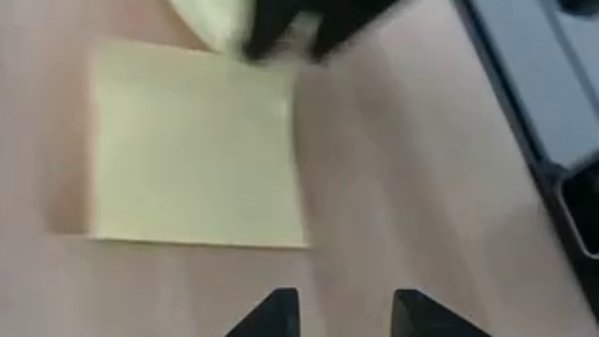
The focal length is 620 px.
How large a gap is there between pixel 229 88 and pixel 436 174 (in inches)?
3.97

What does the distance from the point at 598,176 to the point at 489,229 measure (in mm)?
54

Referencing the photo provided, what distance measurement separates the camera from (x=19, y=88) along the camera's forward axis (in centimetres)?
20.9

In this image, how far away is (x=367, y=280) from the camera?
0.229 m

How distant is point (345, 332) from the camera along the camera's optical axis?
212 millimetres

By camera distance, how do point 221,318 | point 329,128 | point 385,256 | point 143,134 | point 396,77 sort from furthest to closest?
point 396,77, point 329,128, point 385,256, point 143,134, point 221,318

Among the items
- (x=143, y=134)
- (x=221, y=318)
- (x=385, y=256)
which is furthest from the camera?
(x=385, y=256)

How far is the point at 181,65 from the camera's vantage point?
24.5cm

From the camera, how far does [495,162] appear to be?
0.996ft

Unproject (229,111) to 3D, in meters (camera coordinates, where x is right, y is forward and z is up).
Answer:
(-0.027, 0.242, 0.022)

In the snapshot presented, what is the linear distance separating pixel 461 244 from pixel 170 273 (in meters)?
0.129

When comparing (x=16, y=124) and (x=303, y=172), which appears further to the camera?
(x=303, y=172)

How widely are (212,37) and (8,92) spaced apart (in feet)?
0.282

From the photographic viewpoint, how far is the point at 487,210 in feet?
0.924

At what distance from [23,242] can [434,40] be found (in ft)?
0.784

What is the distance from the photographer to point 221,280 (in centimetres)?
20.2

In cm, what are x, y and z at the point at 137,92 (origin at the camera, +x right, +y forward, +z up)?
(-5.9, 22.8, 2.8)

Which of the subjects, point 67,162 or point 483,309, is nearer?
point 67,162

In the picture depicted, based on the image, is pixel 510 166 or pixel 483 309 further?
pixel 510 166

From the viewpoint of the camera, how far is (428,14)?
350 mm

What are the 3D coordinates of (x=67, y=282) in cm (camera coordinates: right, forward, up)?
(-6.8, 17.9, -3.4)

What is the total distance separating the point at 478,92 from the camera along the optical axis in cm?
33.1
